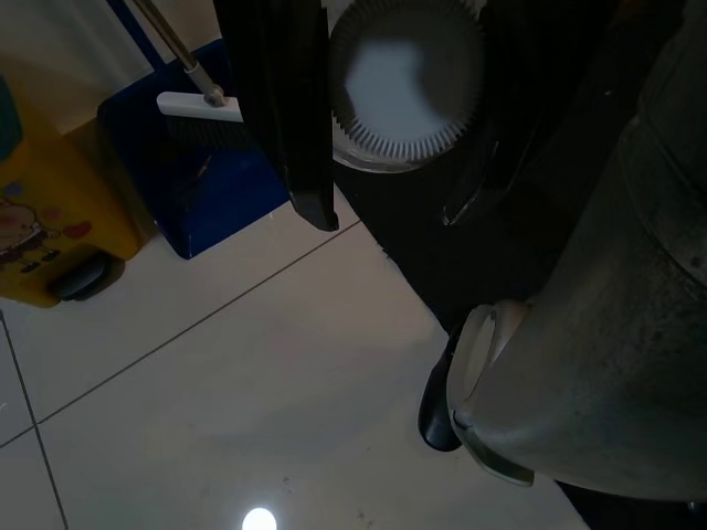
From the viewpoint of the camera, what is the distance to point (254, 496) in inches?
22.03

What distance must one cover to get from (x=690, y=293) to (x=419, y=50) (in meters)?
0.085

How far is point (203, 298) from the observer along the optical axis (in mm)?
661

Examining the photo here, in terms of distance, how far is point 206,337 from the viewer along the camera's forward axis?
0.639m

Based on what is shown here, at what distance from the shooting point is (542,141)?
0.082m

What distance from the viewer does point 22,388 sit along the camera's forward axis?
643mm

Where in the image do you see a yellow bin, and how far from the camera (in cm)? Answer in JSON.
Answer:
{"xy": [44, 209], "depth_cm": 51.7}

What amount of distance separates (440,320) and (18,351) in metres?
0.638

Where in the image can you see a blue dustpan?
(189, 165)

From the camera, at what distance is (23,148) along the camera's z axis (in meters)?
0.459

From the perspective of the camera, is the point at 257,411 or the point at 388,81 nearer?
the point at 388,81

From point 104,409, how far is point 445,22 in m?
0.702

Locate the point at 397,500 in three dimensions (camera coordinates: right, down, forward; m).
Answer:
(0.053, 0.283, 0.539)

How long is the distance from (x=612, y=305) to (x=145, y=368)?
25.37 inches

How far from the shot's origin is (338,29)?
0.071 meters

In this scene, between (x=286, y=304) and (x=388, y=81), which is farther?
(x=286, y=304)

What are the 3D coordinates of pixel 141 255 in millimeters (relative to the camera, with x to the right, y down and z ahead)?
(-341, -27, 702)

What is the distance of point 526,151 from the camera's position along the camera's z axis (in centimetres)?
8.3
